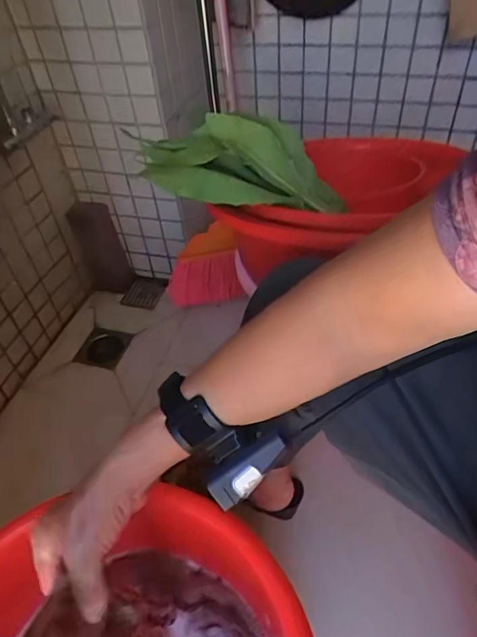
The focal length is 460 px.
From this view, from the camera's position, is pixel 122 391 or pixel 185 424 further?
pixel 122 391

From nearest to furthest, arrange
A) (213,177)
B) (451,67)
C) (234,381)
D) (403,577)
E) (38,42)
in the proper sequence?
1. (234,381)
2. (213,177)
3. (403,577)
4. (38,42)
5. (451,67)

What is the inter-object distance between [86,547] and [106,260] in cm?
82.6

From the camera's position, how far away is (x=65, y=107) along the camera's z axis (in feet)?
2.774

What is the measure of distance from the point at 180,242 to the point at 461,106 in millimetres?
624

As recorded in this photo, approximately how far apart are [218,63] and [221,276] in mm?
424

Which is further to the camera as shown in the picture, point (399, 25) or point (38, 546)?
point (399, 25)

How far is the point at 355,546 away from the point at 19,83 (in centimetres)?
90.4

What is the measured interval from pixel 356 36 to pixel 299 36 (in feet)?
0.349

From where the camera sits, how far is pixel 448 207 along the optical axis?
0.776ft

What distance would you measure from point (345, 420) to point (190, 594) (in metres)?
0.267

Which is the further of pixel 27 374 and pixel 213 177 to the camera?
pixel 27 374

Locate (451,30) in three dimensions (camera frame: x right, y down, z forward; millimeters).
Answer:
(363, -489, 785)

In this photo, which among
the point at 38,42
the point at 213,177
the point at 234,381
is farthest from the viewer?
the point at 38,42

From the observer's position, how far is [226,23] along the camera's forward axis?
2.672ft

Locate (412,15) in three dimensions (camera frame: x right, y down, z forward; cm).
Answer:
(31.1, -54.1, 82.3)

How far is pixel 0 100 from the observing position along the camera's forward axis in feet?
2.372

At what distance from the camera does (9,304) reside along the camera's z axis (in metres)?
0.864

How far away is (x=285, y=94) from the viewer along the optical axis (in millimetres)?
999

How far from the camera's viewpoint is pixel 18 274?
874 millimetres

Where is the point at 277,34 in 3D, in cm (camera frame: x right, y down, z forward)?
(7.6, -55.4, 90.1)

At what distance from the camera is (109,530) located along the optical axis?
334 millimetres

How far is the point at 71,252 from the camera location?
1.001 m
